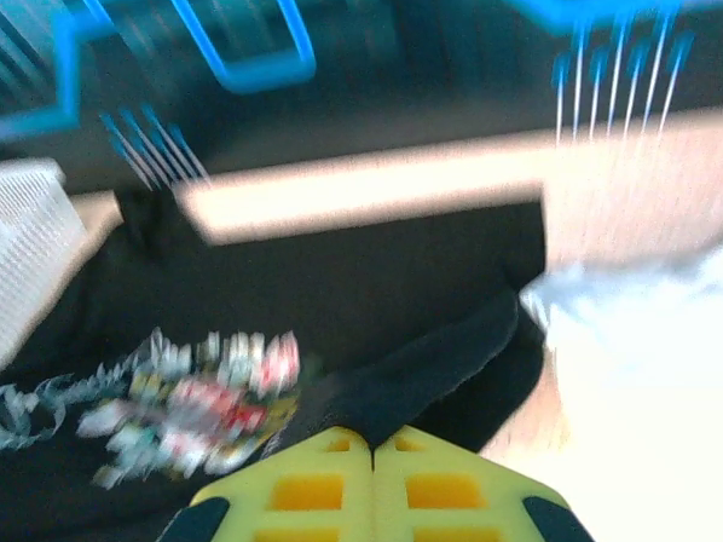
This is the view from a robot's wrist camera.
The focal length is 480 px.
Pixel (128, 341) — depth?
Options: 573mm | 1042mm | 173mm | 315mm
573mm
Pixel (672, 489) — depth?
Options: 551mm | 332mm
332mm
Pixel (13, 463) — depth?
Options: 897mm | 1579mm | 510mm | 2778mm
510mm
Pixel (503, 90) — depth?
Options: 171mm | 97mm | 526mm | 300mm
526mm
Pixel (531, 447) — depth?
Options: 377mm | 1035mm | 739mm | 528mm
377mm
